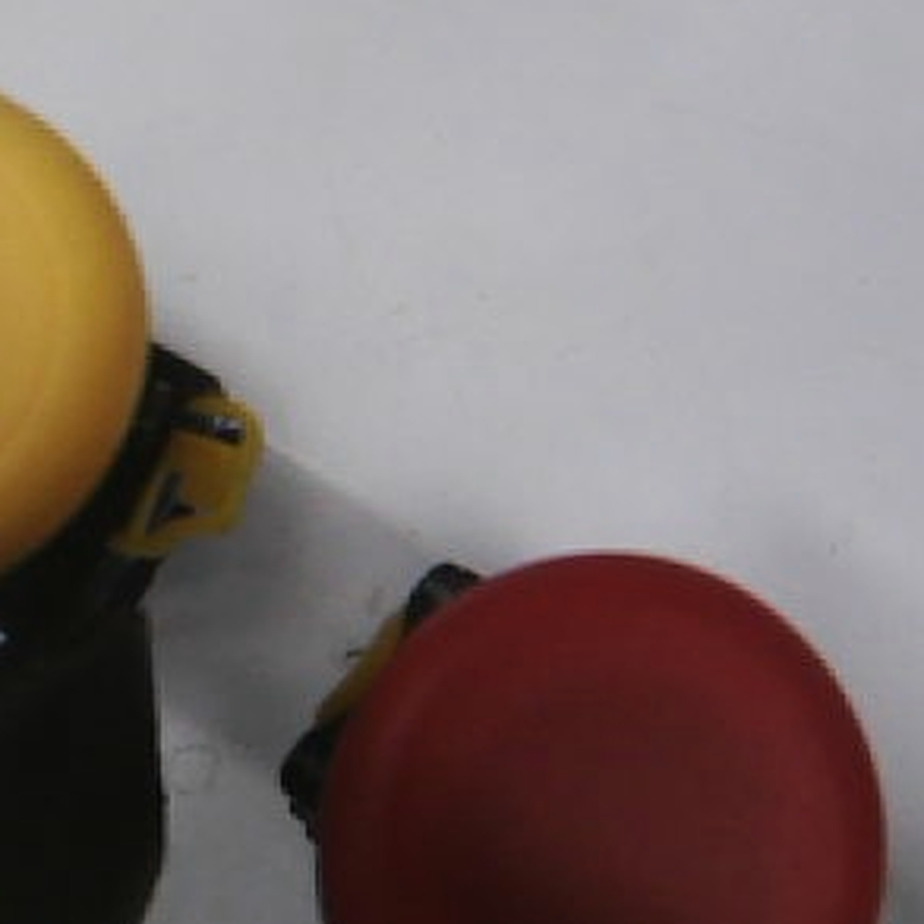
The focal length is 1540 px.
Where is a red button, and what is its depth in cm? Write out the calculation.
Location: (603, 796)
Opposite edges: (323, 854), (881, 854)
Apparent span = 881 − 323 = 558 px
Physical span ≈ 3.8 cm
Distance from the camera = focal length × physical span ÷ apparent span = 1540 × 3.8 ÷ 558 = 10.5 cm
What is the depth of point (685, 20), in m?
0.201
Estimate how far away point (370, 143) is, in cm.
18.9
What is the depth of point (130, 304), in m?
0.108
